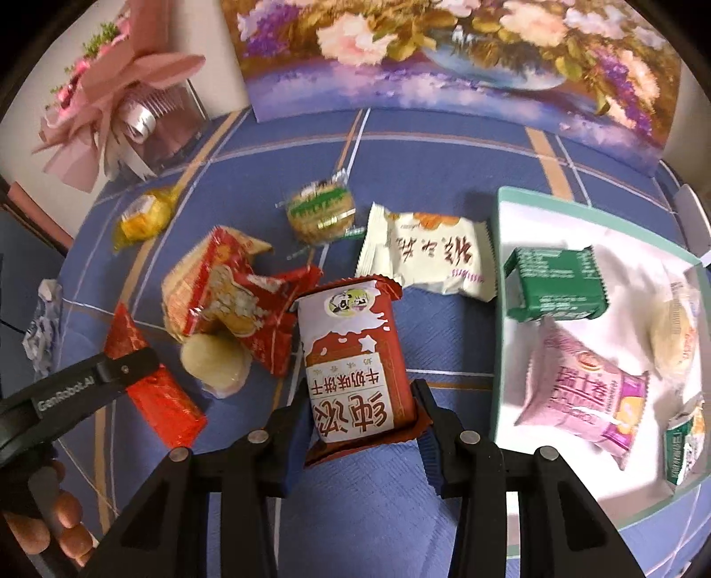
Question: What is the depth value of the pink packet at (582, 396) (millimeters)? Number only.
Answer: 100

Question: Any idea how far the spot at (563, 311) is from the pink packet at (582, 396) (millimeters)? Number only.
Answer: 55

Question: I need to know which is nearer the camera, the spot at (563, 311) or the spot at (412, 417).
Answer: spot at (412, 417)

Question: Report the point-to-point distance between the spot at (178, 374) and the green packet at (556, 285). Use millimeters. Number only.
Answer: 274

Question: Need the farther of the spot at (186, 308) and the green packet at (556, 285) from the camera.
Answer: spot at (186, 308)

Question: How far does the spot at (539, 121) lie from the point of view of this shot (millimeters)? Number only.
Answer: 212

